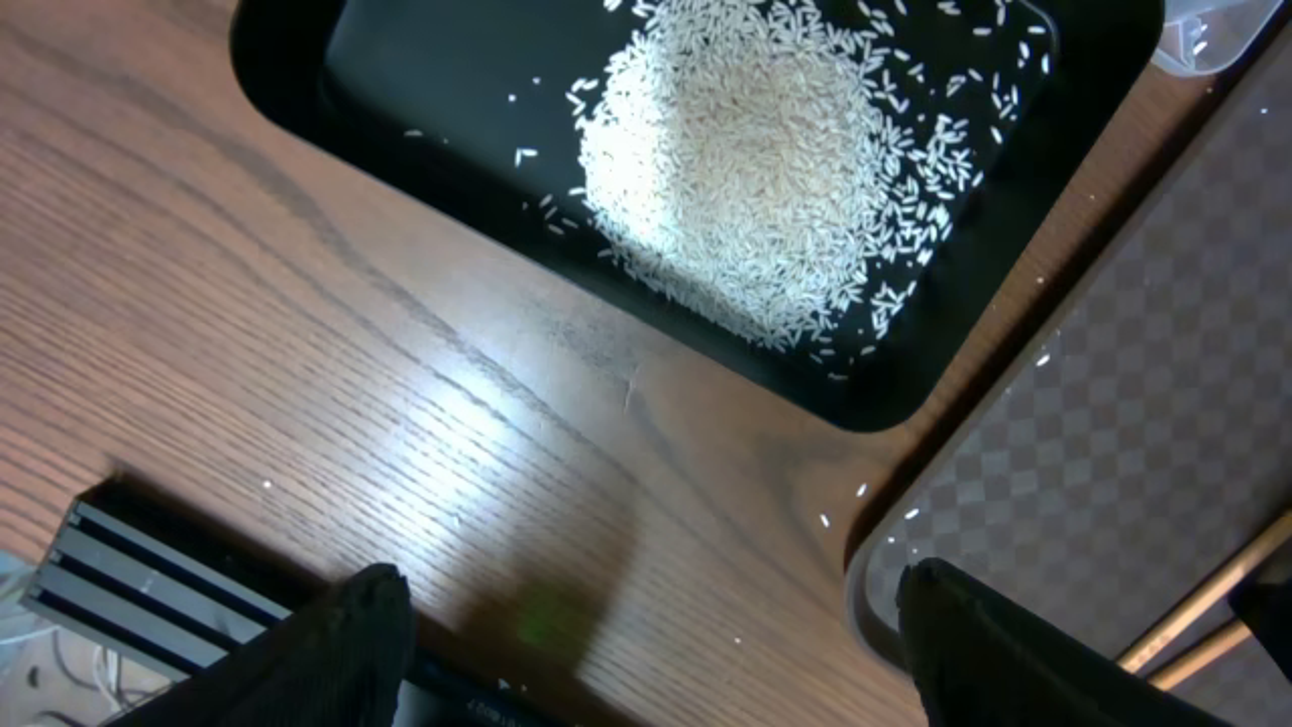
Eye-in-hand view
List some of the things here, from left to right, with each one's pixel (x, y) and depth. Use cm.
- black tray: [461, 108], 25.2 cm
- white rice pile: [739, 160], 25.3 cm
- gray checkered tray: [1139, 441], 29.5 cm

